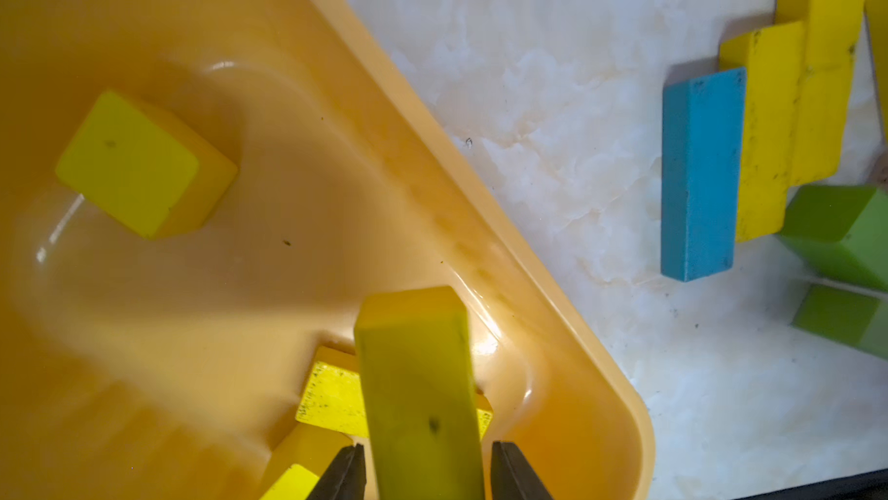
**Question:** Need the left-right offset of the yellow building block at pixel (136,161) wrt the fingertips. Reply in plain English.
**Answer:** The lateral move that lines the hand up with the yellow building block at pixel (136,161) is 8.6 centimeters left.

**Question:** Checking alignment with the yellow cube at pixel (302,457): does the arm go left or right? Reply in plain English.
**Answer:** Aligning the TCP with the yellow cube at pixel (302,457) requires a shift to the left.

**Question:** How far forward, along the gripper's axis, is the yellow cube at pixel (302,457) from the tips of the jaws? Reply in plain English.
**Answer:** To be level with the yellow cube at pixel (302,457), the gripper must still advance 2.9 centimeters.

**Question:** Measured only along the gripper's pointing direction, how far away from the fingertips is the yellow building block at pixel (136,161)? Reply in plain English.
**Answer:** The approach depth from the fingertips to the yellow building block at pixel (136,161) is about 4.0 centimeters.

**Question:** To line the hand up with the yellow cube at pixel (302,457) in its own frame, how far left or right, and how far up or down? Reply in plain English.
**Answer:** The sideways and vertical offset from the gripper's axis to the yellow cube at pixel (302,457) is 5.1 centimeters left and 3.6 centimeters down.

